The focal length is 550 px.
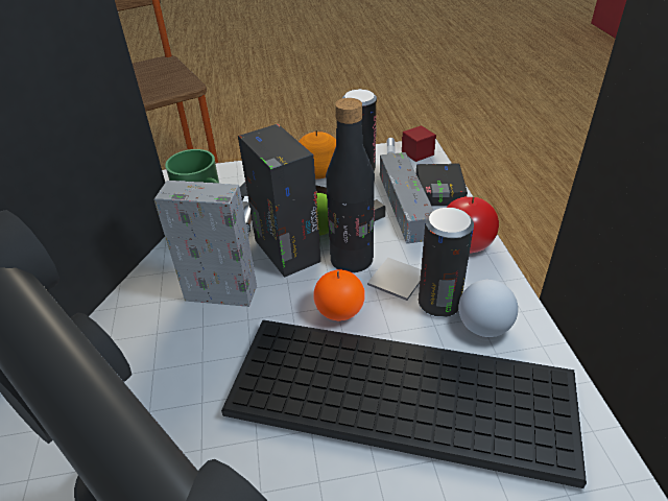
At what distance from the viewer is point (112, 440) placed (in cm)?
30.1

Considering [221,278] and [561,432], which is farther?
[221,278]

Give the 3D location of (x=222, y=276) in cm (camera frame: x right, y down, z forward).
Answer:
(-13.6, 3.1, 67.2)

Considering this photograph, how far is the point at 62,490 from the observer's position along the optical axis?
0.527 m

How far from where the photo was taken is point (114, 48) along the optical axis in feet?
2.119

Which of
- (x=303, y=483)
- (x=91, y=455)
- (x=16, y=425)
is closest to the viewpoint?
(x=91, y=455)

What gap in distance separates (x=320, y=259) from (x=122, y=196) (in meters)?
0.274

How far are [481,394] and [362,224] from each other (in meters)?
0.249

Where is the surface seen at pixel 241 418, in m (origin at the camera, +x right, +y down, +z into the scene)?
(-0.096, 0.175, 0.573)

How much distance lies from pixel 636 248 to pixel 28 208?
37.60 inches

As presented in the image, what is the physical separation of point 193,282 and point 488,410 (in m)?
0.377

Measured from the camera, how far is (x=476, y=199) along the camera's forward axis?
74.0cm

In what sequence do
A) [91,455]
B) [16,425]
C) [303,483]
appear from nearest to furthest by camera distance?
[91,455], [303,483], [16,425]

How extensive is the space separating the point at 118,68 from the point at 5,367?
0.440 m

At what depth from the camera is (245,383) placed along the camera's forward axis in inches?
23.32

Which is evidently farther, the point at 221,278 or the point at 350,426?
the point at 221,278

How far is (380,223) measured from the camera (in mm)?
823

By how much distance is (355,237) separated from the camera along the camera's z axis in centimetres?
70.4

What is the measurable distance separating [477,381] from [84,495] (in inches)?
15.50

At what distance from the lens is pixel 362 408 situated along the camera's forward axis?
22.19 inches

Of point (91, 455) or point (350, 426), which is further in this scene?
point (350, 426)

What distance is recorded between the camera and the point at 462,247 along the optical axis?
603 mm

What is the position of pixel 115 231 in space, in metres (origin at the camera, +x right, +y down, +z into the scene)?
(-0.284, -0.025, 0.714)
